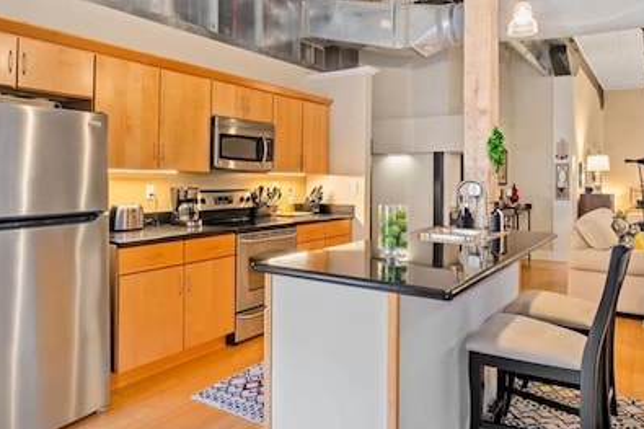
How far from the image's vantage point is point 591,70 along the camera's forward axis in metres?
9.40

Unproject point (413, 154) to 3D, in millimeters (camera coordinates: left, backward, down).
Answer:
(-1180, -6674, -787)

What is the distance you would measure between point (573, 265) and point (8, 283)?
15.2ft

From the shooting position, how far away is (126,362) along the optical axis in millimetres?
3229

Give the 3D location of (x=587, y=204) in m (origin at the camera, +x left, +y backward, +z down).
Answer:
(-4.39, -8.58, -0.17)

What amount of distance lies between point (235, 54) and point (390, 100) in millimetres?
2656

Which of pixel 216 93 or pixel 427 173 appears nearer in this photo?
pixel 216 93

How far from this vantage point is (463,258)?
2.34 m

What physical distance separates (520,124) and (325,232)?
5393mm

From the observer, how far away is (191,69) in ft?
13.1

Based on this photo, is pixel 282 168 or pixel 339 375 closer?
pixel 339 375

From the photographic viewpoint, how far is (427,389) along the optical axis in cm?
220

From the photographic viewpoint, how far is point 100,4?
3818 millimetres

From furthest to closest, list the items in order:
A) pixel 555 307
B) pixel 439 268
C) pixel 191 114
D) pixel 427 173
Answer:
pixel 427 173
pixel 191 114
pixel 555 307
pixel 439 268

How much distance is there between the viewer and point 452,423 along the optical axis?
2.45 m

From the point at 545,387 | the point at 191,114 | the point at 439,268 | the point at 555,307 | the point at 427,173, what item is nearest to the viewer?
the point at 439,268

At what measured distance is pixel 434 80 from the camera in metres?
6.71

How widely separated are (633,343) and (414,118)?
364 centimetres

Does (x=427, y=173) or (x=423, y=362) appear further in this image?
(x=427, y=173)

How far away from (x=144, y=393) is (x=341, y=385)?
5.49 feet

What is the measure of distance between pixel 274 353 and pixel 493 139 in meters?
2.70

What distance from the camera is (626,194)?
36.0 feet

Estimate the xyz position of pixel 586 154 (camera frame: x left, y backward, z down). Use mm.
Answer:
(-4843, -9471, -1117)
